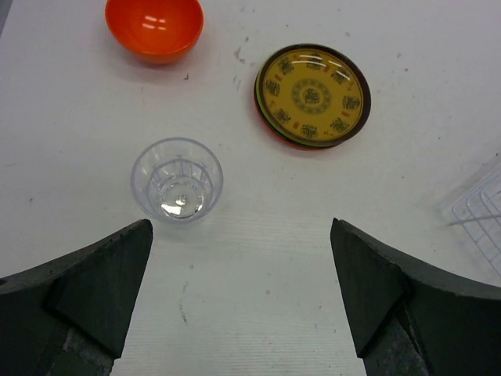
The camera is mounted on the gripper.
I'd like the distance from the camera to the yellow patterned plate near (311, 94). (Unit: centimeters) 41.0 cm.
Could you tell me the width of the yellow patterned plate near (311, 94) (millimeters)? 151 mm.
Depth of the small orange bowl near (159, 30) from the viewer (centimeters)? 39.2 cm.
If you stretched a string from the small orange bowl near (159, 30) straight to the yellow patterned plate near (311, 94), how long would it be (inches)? 8.5 in.
